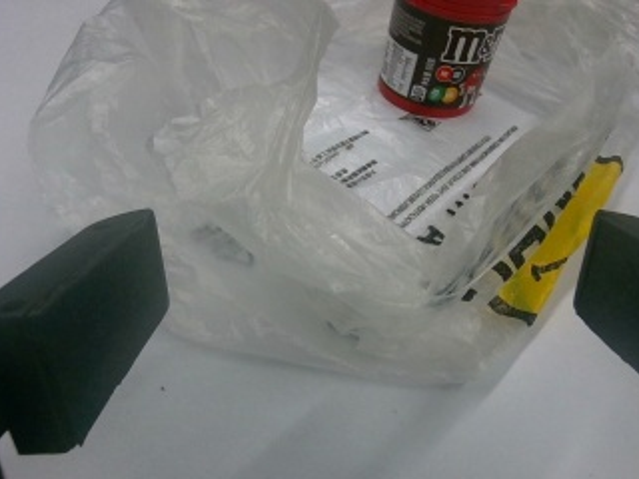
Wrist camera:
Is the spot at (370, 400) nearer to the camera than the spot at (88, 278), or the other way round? The spot at (88, 278)
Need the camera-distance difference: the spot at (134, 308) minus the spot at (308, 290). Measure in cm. -4.9 centimetres
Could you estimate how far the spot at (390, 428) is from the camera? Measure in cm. 13.8 centimetres
